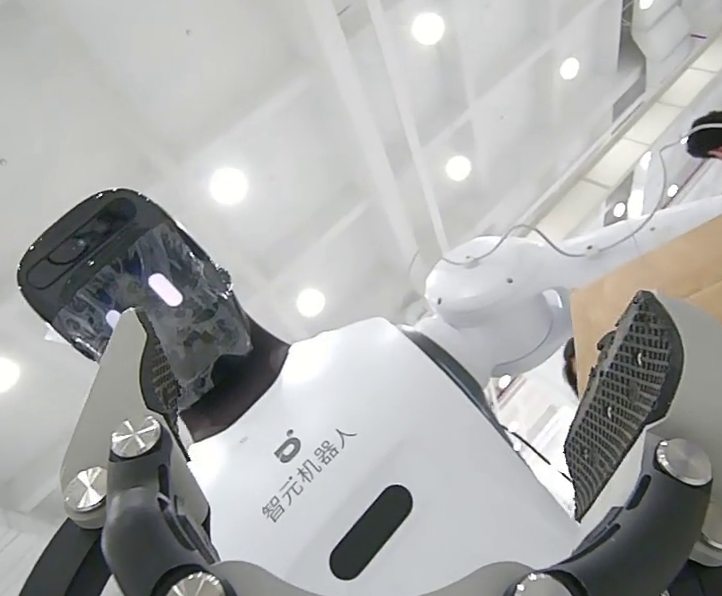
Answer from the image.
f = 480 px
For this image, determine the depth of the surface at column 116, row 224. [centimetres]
45.7 centimetres

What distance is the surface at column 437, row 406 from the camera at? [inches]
13.8 inches

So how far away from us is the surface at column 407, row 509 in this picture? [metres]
0.321 metres

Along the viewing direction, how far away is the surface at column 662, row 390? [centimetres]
7.5 centimetres

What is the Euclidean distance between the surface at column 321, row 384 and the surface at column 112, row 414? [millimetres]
292 millimetres

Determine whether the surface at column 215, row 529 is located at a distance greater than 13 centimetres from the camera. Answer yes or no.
yes

